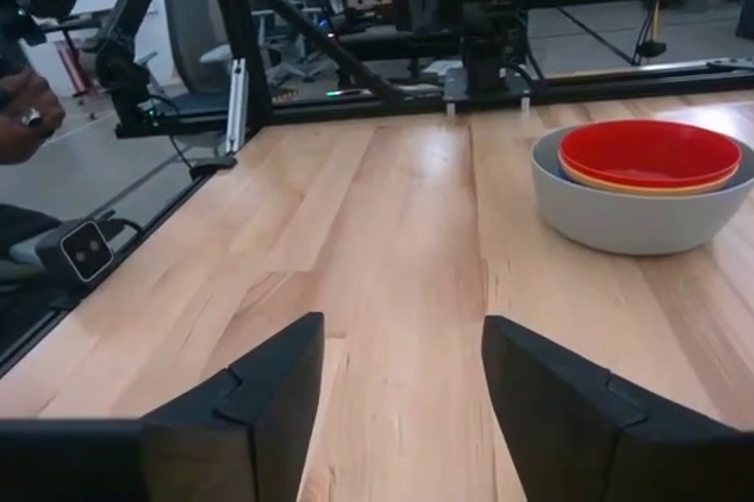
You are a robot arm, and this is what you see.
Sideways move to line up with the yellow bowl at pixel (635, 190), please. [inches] 6.8 right
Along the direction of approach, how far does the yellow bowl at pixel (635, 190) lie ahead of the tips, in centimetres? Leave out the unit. 20.9
